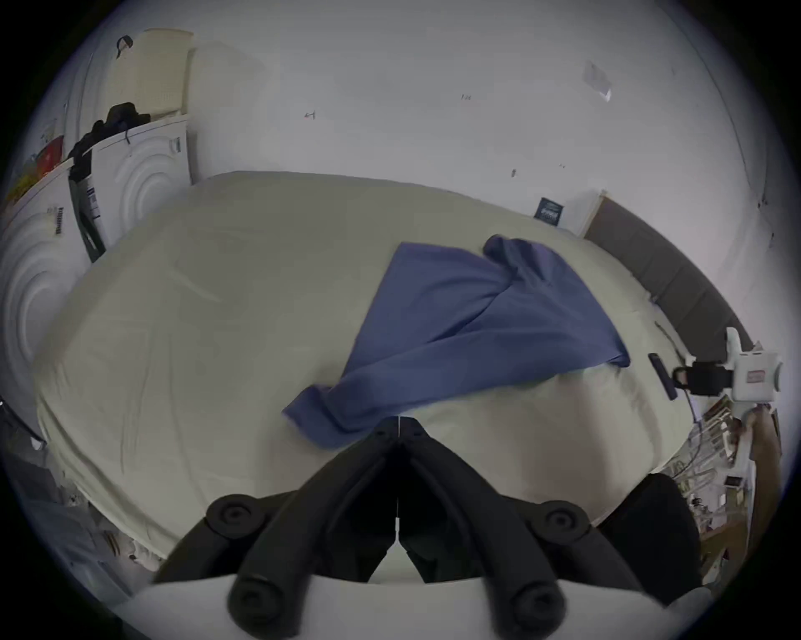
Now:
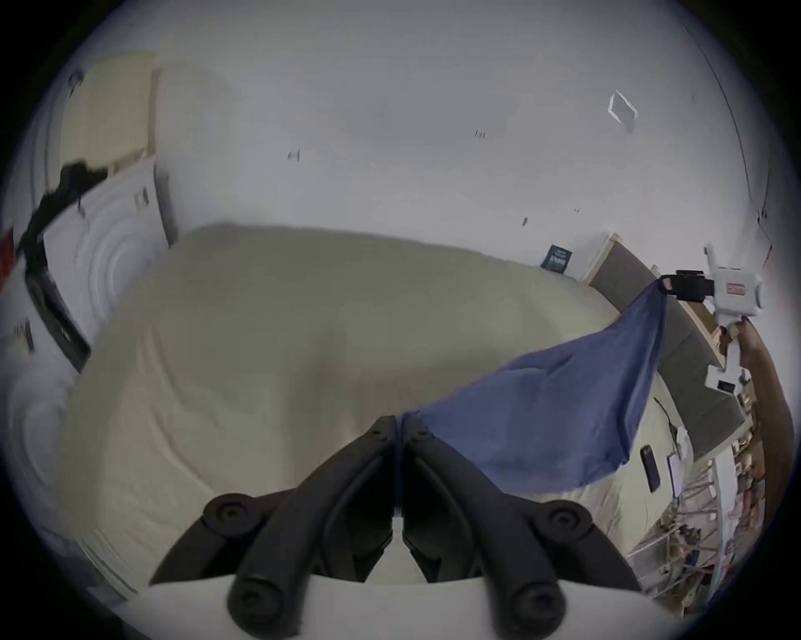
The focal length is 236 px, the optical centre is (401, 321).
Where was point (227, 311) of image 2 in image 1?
[247, 204]
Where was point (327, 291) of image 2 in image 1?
[333, 196]
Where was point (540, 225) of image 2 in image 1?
[528, 176]
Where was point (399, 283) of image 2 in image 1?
[396, 198]
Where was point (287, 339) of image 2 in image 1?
[297, 213]
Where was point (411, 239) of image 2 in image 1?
[410, 184]
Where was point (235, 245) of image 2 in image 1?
[255, 179]
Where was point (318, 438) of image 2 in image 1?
[311, 257]
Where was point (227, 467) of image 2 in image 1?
[219, 277]
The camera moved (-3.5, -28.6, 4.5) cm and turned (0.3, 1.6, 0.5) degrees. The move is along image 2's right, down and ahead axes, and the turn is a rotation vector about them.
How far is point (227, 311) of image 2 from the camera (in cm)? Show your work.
In image 1: (247, 204)
Lens distortion: too large to triangulate
Depth ~ 44.7 cm
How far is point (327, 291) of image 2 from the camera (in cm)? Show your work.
In image 1: (333, 196)
Lens distortion: too large to triangulate
Depth ~ 56.8 cm
